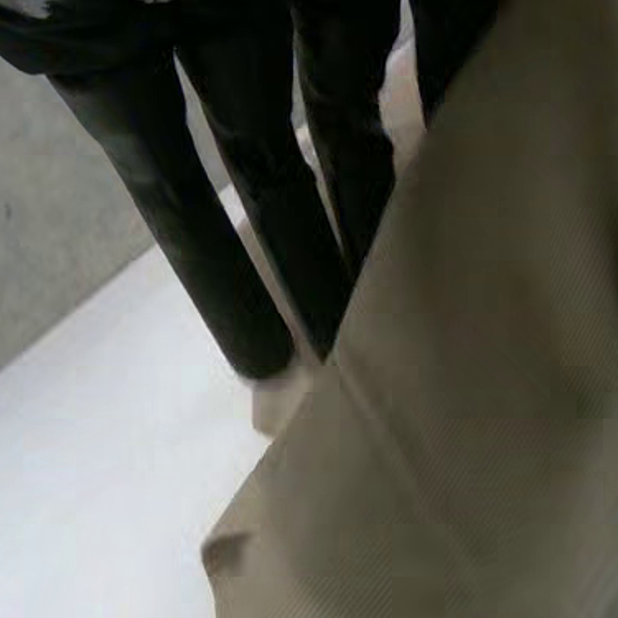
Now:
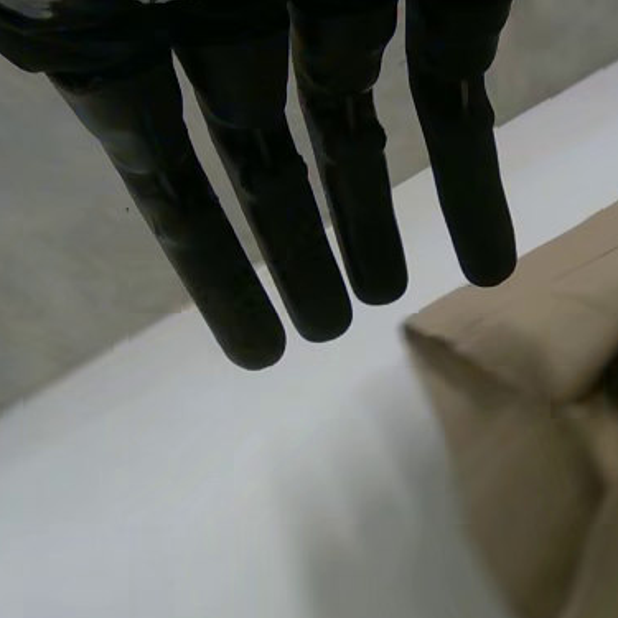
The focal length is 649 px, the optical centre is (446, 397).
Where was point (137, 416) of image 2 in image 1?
out of view
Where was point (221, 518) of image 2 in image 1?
[9, 552]
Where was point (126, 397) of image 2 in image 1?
out of view
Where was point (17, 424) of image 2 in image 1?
out of view
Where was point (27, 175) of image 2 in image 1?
out of view
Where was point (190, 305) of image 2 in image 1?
out of view
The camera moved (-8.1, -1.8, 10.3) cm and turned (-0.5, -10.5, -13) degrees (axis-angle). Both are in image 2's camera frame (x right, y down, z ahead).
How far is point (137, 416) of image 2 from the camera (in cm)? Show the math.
Same point in image 1: out of view, so can't triangulate
Depth ≈ 40.5 cm
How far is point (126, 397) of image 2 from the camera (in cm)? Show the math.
Same point in image 1: out of view, so can't triangulate
Depth ≈ 44.3 cm
